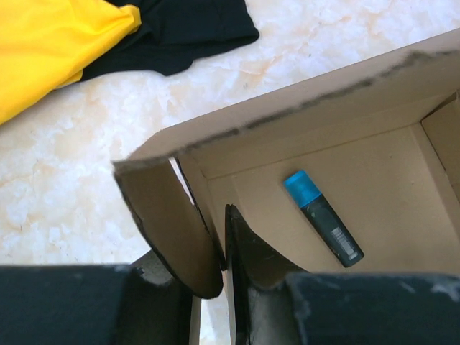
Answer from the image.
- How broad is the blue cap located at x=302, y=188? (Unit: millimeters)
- 26 mm.
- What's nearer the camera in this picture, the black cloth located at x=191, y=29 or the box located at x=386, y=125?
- The box.
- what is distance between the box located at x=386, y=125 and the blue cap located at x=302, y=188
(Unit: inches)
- 4.2 in.
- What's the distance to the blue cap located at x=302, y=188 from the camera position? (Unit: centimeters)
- 31.9 cm.
